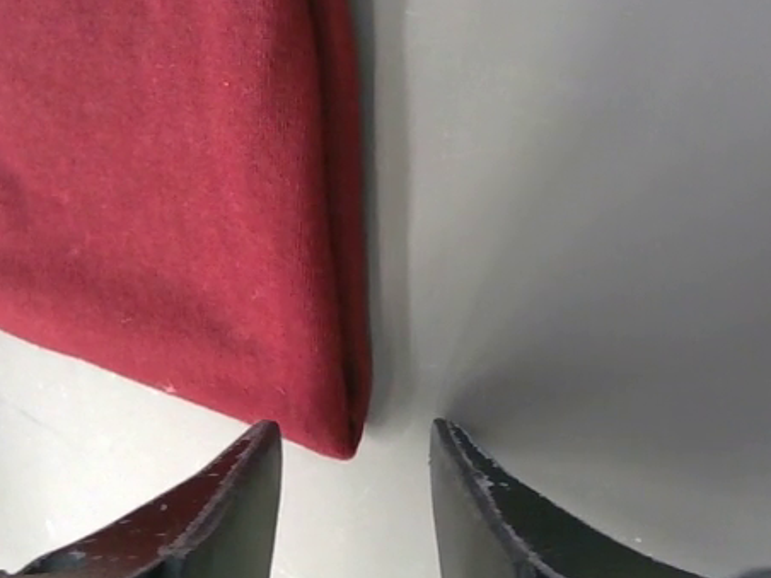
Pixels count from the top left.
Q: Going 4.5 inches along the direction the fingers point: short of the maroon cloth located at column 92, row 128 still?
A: no
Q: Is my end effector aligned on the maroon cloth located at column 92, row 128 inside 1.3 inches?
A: no
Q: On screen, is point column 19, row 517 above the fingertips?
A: no
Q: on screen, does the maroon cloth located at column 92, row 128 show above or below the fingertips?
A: above
